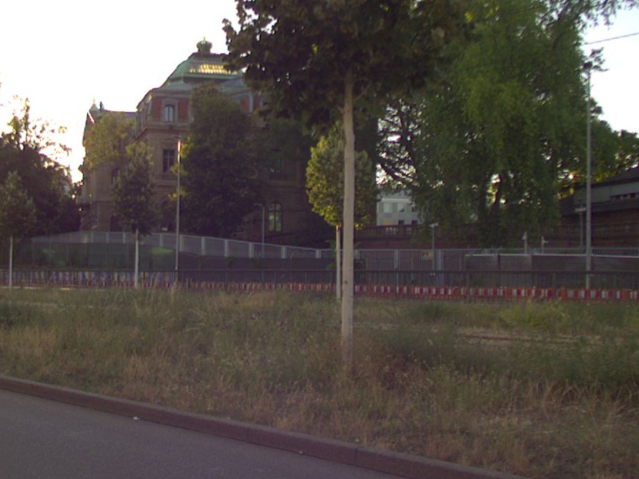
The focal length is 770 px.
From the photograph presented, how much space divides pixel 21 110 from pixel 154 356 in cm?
6215

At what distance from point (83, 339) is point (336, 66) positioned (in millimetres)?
4979

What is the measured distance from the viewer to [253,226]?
72.7 metres

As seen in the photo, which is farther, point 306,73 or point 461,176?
point 461,176

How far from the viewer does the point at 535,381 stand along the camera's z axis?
26.5 ft

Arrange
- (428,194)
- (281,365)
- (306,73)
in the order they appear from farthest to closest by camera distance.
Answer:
(428,194), (281,365), (306,73)

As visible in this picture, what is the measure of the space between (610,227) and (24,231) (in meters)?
42.3

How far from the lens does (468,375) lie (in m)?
7.61

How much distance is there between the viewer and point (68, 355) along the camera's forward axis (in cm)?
994

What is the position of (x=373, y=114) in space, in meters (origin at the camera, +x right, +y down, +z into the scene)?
(0.59, -1.43, 9.39)

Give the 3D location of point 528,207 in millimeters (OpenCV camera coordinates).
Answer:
(12183, -1836, 50052)

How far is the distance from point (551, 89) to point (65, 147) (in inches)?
1565

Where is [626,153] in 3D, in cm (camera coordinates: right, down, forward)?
(2664, -741, 7601)

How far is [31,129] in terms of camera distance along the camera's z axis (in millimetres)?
67928

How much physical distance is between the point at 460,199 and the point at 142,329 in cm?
4003

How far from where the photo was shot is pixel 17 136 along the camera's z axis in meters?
66.6

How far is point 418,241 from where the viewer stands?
5295 cm

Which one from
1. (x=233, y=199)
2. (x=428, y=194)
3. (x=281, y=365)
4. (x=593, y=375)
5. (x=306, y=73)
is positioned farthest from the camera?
(x=233, y=199)

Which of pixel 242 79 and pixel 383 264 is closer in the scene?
pixel 242 79

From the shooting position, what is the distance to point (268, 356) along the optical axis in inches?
391

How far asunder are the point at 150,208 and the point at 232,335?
22.0 m

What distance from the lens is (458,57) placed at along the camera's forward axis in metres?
8.21

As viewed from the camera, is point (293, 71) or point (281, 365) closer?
point (293, 71)
